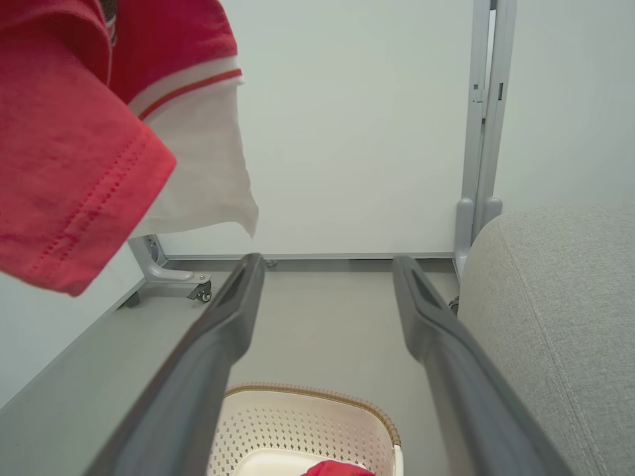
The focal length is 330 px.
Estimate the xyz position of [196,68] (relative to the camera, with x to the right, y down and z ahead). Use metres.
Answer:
(-0.062, -0.087, 0.163)

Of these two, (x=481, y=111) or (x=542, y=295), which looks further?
(x=481, y=111)

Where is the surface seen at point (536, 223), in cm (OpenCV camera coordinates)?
(31.2, -2.1, 45.6)

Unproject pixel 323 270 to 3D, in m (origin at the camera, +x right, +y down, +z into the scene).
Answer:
(0.021, 0.105, 1.051)

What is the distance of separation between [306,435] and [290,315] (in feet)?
1.249

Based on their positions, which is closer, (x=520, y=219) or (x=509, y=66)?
(x=520, y=219)

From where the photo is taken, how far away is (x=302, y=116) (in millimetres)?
808

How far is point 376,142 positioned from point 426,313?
77.3 centimetres

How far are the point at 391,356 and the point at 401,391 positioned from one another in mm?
87

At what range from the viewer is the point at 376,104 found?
0.762 meters

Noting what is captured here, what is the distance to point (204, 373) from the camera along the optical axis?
0.226ft

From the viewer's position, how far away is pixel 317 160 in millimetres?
854

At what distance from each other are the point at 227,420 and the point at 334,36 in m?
0.789

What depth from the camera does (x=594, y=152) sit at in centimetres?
71.1

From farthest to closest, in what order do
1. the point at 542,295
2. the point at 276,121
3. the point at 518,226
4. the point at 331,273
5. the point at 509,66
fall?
1. the point at 331,273
2. the point at 276,121
3. the point at 509,66
4. the point at 518,226
5. the point at 542,295

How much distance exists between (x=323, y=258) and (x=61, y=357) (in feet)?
2.312

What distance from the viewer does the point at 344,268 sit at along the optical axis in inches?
40.93

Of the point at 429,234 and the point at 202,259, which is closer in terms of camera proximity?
the point at 429,234

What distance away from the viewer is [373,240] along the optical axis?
3.065 ft

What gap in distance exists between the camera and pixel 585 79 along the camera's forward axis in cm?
65.4

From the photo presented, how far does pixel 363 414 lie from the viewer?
46.1 centimetres

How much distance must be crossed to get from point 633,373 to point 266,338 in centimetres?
70.6

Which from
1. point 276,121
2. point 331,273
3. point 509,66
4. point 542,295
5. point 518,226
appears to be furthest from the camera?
point 331,273
